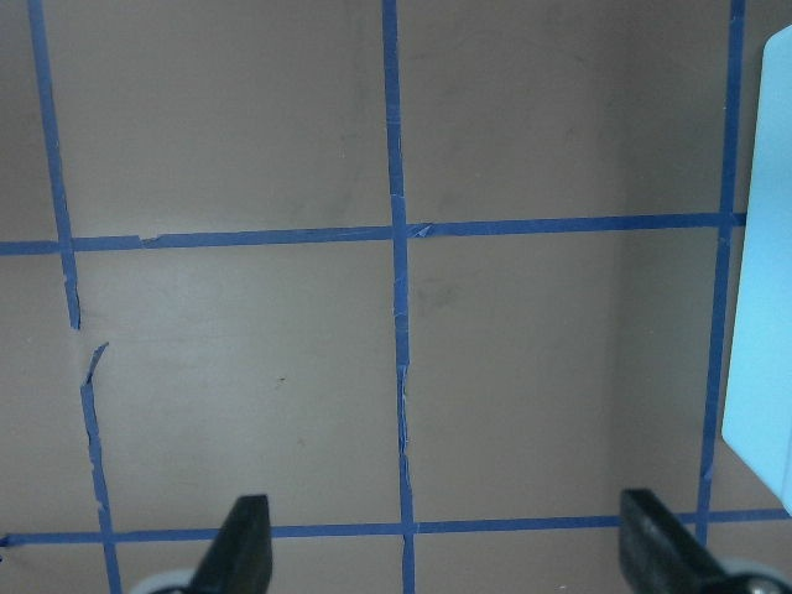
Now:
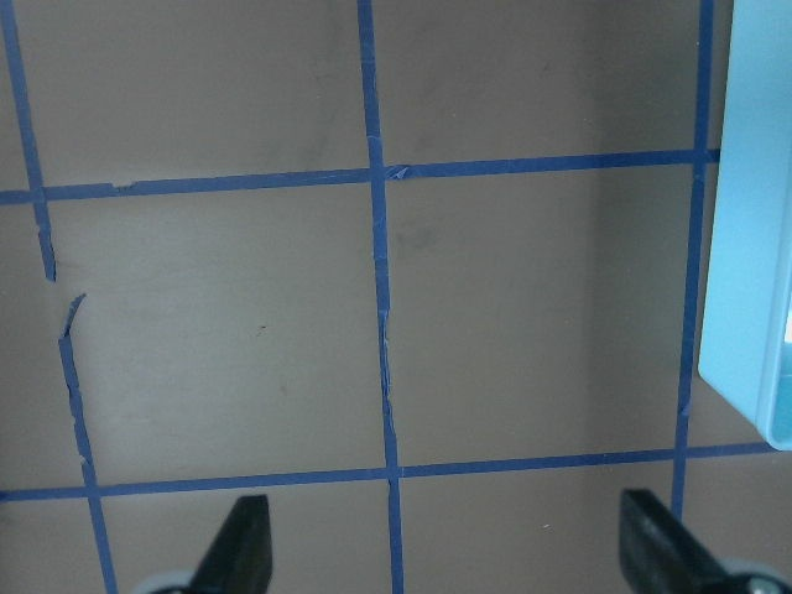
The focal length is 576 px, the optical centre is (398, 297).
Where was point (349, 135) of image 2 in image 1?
[373, 193]
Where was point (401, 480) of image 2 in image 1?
[416, 536]
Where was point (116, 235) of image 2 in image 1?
[141, 287]
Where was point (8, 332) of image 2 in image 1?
[31, 378]
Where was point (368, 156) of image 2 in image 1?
[391, 214]
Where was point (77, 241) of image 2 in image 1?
[102, 292]
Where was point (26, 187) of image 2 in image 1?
[55, 238]
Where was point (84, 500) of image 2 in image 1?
[100, 546]
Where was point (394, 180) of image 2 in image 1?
[416, 237]
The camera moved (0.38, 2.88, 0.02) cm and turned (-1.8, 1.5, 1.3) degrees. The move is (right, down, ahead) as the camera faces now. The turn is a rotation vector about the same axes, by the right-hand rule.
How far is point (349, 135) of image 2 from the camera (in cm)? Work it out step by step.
Match in image 1: (373, 193)
Lens distortion: small
Corrected for the turn = (373, 193) rotated by (1.8, -1.5, -1.3) degrees = (355, 175)
Disparity in y = 175 - 135 = 40 px
Pixels from centre = 175 - 297 = -122 px
Depth = (focal length * move down - pixels from centre * move ahead) / disparity = (576 * 2.88 - (-122) * 0.02) / 40 = (1658.88 - (-2.44)) / 40 = 1661.32 / 40 = 41.5 cm
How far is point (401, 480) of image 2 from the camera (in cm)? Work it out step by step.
Match in image 1: (416, 536)
Lens distortion: small
Corrected for the turn = (416, 536) rotated by (1.8, -1.5, -1.3) degrees = (406, 515)
Disparity in y = 515 - 480 = 35 px
Pixels from centre = 515 - 297 = 218 px
Depth = (focal length * move down - pixels from centre * move ahead) / disparity = (576 * 2.88 - 218 * 0.02) / 35 = (1658.88 - 4.36) / 35 = 1654.52 / 35 = 47.3 cm
